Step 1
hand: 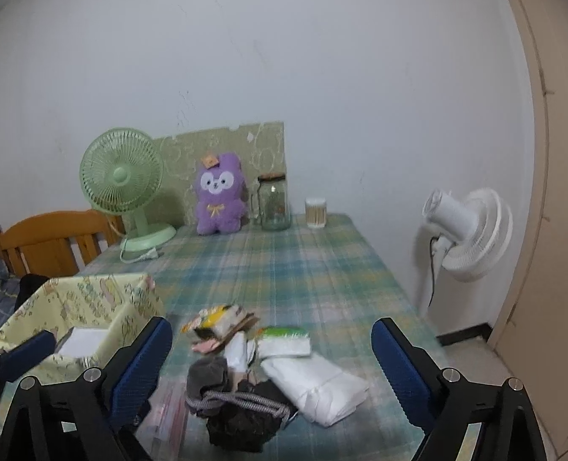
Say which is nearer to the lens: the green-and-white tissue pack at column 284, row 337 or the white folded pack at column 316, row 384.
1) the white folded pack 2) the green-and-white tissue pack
1

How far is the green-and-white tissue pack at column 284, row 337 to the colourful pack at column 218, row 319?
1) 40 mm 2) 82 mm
2

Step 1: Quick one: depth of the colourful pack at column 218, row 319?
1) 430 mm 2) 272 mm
2

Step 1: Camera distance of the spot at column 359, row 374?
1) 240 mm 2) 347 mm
1

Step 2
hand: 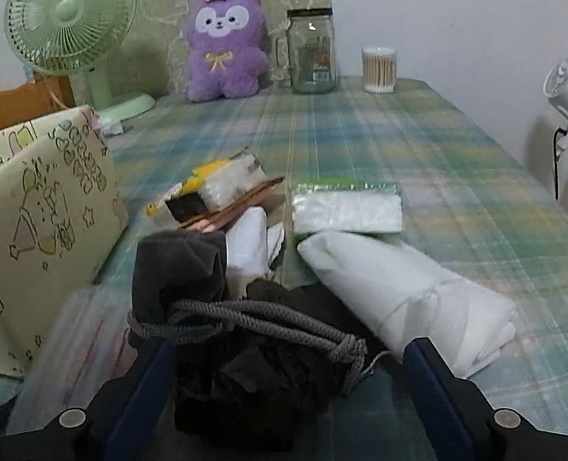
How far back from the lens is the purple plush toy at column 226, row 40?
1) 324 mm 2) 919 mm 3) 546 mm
3

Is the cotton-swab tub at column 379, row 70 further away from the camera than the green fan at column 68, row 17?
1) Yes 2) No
1

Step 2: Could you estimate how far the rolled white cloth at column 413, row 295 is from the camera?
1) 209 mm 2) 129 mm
2

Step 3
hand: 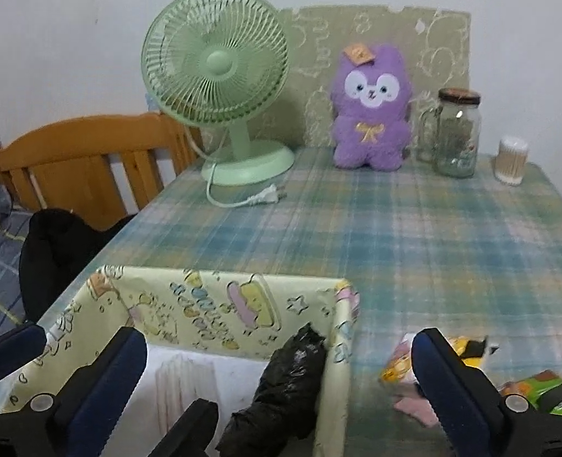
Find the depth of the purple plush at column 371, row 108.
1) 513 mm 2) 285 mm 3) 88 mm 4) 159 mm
1

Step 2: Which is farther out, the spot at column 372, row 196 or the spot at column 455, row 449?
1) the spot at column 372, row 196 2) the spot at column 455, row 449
1

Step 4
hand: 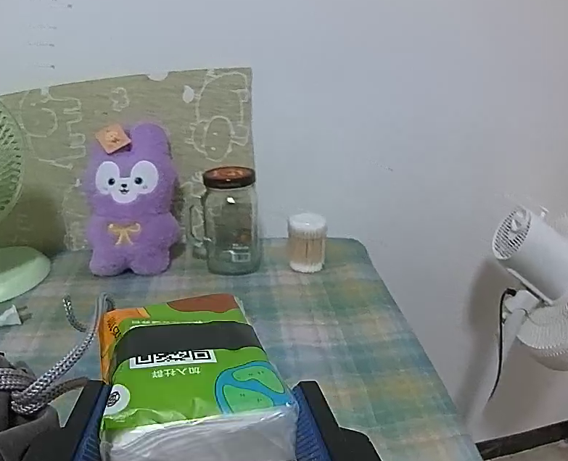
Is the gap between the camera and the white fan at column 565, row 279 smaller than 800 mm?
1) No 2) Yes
2

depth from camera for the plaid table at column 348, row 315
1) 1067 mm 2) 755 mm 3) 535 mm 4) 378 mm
3

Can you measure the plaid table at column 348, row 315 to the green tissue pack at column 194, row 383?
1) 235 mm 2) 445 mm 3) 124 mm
2

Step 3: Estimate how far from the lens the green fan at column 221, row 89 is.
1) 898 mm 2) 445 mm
2

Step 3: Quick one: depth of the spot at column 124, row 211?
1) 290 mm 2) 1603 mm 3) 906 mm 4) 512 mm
3

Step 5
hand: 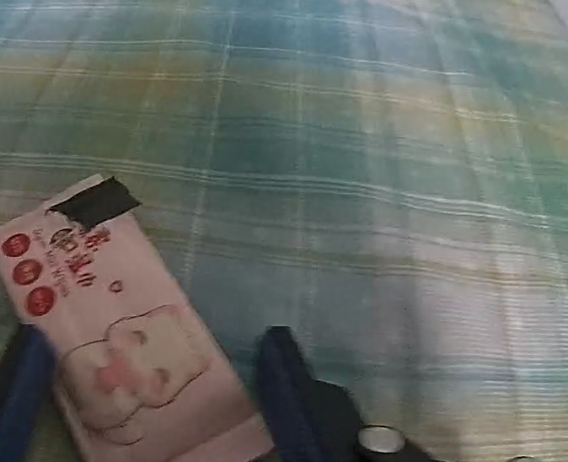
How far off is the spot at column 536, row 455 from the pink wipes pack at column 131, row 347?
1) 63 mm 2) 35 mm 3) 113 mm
3

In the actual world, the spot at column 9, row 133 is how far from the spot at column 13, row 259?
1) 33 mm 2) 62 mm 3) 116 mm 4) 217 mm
2

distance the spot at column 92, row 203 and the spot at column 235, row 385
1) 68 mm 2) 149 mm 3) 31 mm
1

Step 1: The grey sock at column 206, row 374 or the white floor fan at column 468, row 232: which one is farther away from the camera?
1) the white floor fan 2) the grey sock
1

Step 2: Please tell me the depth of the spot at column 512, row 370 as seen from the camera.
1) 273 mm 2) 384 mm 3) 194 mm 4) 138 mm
4

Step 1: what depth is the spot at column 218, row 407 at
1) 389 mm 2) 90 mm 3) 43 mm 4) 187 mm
4

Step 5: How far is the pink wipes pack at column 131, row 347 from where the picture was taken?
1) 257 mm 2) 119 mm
2

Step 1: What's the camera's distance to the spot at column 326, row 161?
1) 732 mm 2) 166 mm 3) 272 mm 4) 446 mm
1

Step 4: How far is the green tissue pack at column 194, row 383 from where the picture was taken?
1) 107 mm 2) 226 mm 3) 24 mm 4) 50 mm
1

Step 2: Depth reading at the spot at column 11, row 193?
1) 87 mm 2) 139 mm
2

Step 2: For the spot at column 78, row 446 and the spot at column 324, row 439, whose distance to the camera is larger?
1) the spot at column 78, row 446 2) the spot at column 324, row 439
2

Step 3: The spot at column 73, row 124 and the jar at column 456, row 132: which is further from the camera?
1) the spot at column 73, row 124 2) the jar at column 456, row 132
1

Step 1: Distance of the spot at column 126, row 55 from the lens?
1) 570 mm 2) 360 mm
1

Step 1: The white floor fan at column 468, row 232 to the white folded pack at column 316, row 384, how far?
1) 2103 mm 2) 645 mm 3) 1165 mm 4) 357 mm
2

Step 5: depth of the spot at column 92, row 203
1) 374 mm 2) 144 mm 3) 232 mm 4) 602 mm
2

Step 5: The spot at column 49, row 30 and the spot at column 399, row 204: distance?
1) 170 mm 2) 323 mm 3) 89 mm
1

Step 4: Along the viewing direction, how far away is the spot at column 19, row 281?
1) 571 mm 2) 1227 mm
1

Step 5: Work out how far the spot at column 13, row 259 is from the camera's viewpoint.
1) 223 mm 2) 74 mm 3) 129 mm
3

